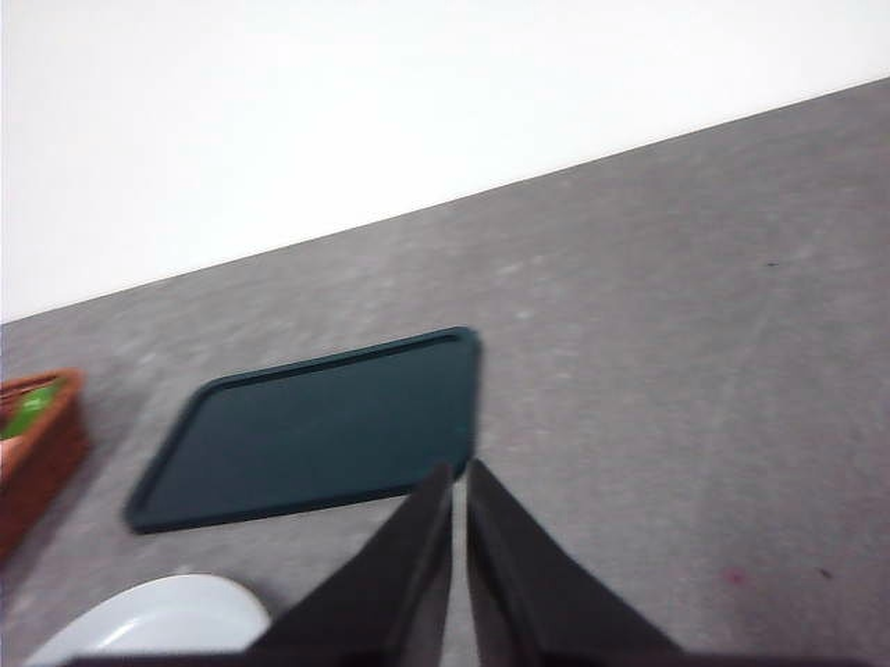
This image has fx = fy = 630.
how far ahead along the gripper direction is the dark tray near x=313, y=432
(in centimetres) 30.7 cm
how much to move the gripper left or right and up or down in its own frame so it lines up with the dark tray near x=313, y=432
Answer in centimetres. left: 10.7 cm / down: 16.9 cm
